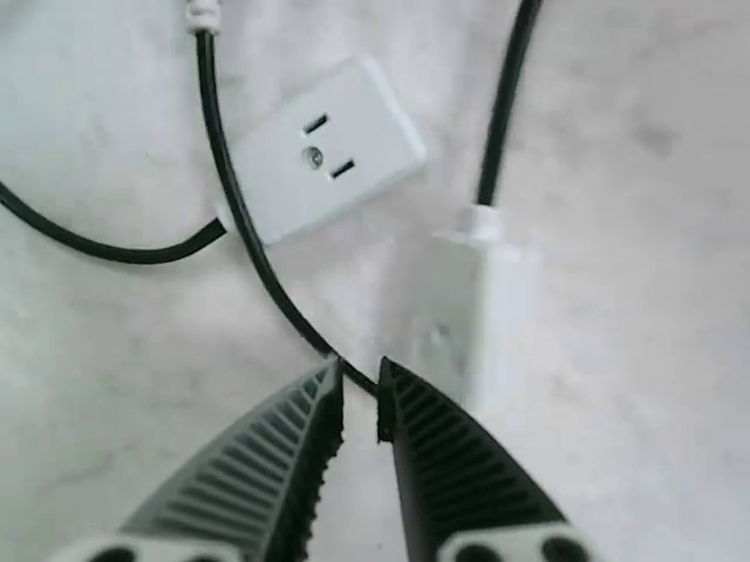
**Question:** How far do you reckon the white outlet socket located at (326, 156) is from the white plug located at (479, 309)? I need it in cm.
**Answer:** approximately 5.3 cm

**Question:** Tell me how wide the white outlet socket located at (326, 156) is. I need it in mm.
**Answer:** approximately 25 mm

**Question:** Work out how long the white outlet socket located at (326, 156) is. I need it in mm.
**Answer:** approximately 41 mm

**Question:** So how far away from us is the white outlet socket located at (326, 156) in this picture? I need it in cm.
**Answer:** approximately 11.4 cm

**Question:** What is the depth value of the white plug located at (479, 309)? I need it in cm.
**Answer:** approximately 13.2 cm

